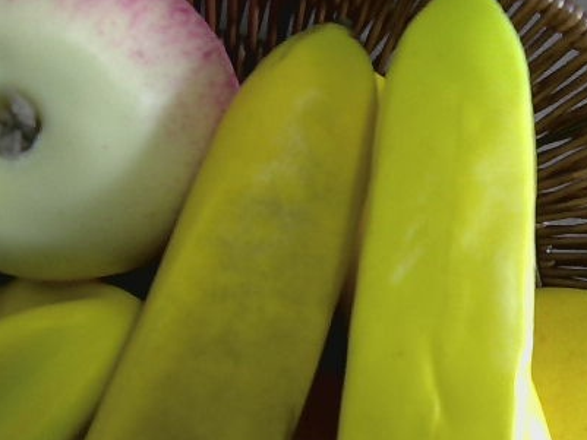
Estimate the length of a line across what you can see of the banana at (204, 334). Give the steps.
Actual size ≈ 3.7 cm
Opposite edges: (143, 308), (311, 381)
Apparent size = √((311 − 143)² + (381 − 308)²) = 183 px
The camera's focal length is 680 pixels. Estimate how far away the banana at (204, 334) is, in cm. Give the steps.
Distance = focal length × actual size ÷ apparent size = 680 × 3.7 ÷ 183 = 13.7 cm
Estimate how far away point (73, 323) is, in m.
0.156
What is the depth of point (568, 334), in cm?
18.7
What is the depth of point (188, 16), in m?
0.157
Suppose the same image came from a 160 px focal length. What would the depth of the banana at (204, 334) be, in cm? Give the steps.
Distance = focal length × actual size ÷ apparent size = 160 × 3.7 ÷ 183 = 3.2 cm
